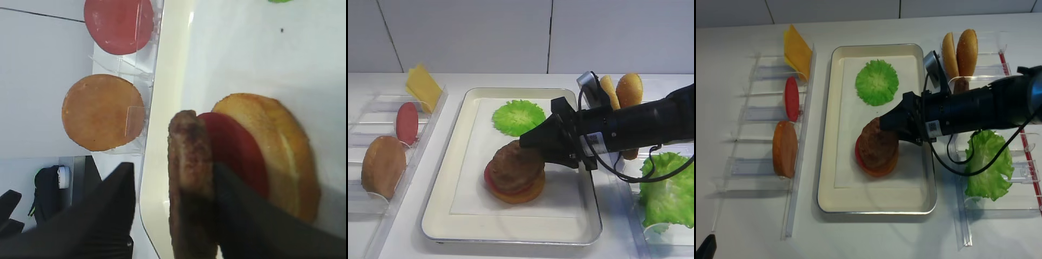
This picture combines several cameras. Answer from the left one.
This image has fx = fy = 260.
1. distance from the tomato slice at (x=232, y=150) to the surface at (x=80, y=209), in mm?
86
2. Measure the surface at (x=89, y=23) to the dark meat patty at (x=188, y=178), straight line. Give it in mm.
247
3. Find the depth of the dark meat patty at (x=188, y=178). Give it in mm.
108
